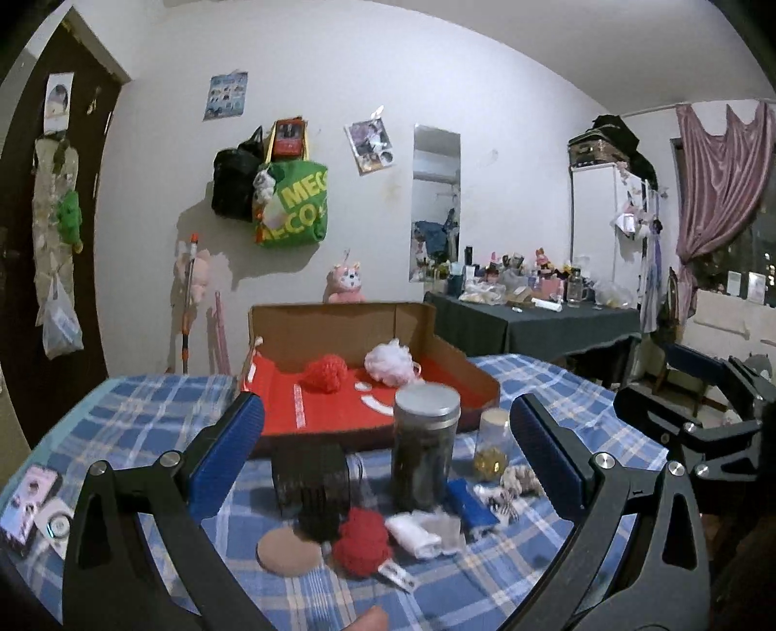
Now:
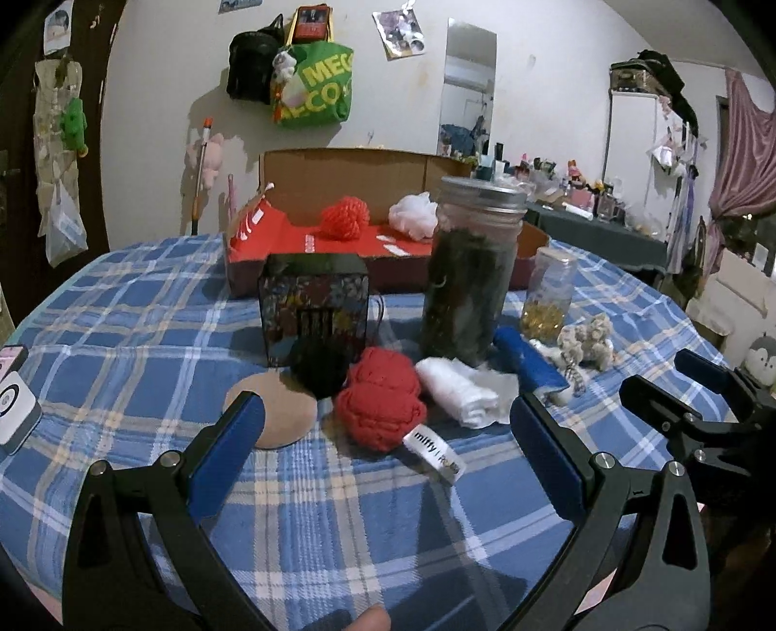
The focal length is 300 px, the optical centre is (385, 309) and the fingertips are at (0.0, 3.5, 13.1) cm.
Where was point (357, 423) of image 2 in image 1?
[348, 562]
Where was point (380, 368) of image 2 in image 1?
[360, 527]
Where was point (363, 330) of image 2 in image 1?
[348, 494]
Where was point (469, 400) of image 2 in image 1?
[419, 545]
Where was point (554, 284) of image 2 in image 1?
[497, 437]
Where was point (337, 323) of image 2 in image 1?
[329, 494]
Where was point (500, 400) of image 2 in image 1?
[445, 539]
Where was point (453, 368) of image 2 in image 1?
[411, 521]
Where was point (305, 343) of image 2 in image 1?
[309, 518]
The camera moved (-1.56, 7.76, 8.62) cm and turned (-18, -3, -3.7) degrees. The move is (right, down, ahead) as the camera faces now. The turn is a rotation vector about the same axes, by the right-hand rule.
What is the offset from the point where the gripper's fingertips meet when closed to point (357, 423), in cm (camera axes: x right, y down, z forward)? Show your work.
Match in image 1: (348, 562)
Lens distortion: too large to triangulate
Estimated depth ≈ 13.7 cm
Right of the camera ≈ -1.4 cm
Down from the camera ≈ 5.5 cm
Offset = (right, down, depth) - fingertips = (-1.4, 5.5, 13.7) - (0.0, 3.5, 13.1) = (-1.4, 2.0, 0.6) cm
Would closing now pinch that exact spot? no
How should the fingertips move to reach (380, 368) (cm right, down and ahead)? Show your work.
Match in image 1: (360, 527)
Lens distortion: too large to triangulate
Estimated depth ≈ 16.2 cm
Right of the camera = (x - centre x) * depth / focal length = (380 - 385) * 16.2 / 300 = -0.3 cm
Down from the camera = (y - centre y) * depth / focal length = (368 - 309) * 16.2 / 300 = 3.2 cm
Offset = (right, down, depth) - fingertips = (-0.3, 3.2, 16.2) - (0.0, 3.5, 13.1) = (-0.3, -0.3, 3.1) cm
Would closing now pinch that exact spot? no
